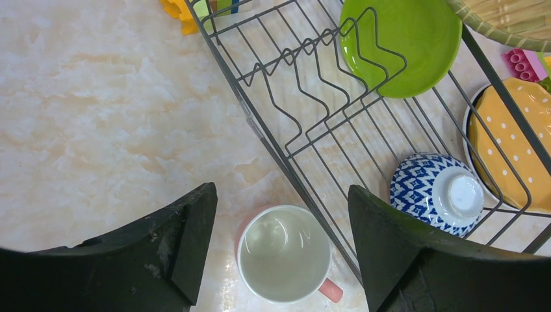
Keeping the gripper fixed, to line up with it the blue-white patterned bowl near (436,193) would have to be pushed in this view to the left.
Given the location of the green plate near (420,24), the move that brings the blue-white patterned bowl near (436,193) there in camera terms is 0.026 m to the left, 0.183 m up and 0.015 m back.
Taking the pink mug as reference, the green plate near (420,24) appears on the right side in the photo.
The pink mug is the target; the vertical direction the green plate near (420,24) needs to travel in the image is down.
